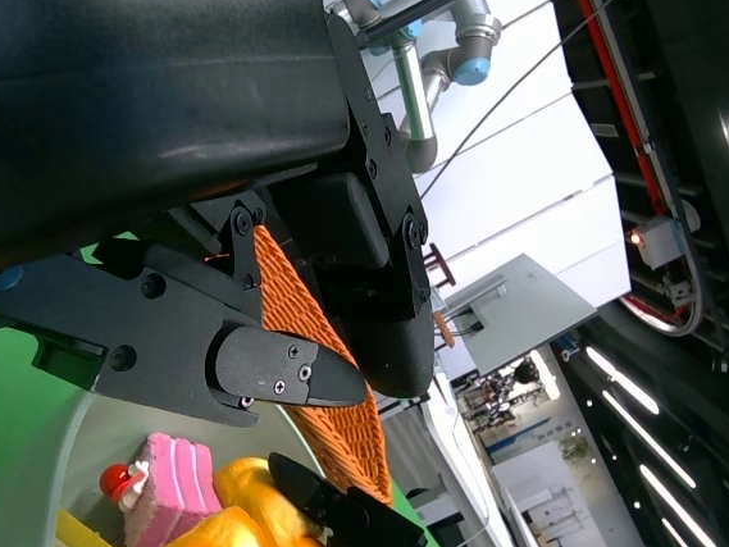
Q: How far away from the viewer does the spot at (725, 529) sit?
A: Somewhere near 534 cm.
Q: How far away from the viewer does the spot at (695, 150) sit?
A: Somewhere near 401 cm.
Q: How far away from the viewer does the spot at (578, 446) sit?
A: Somewhere near 565 cm.
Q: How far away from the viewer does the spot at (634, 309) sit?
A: Somewhere near 549 cm.
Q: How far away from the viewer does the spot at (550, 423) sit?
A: Somewhere near 566 cm.
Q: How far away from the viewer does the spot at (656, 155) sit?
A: Somewhere near 423 cm.
